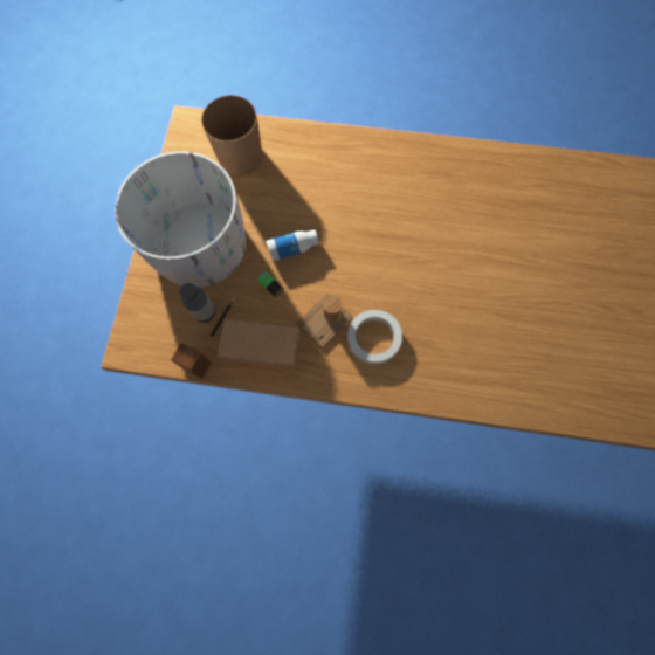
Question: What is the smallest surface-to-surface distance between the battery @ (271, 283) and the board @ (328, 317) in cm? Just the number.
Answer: 7

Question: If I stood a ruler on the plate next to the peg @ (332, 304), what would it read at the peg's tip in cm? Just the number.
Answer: 6

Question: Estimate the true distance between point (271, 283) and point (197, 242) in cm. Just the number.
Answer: 19

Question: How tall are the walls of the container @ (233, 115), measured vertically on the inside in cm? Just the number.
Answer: 13

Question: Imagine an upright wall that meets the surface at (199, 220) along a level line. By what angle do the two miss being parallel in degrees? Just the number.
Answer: 90

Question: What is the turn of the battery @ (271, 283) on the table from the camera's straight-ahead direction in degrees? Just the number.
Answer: 40

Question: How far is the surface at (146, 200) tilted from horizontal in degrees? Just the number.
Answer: 87

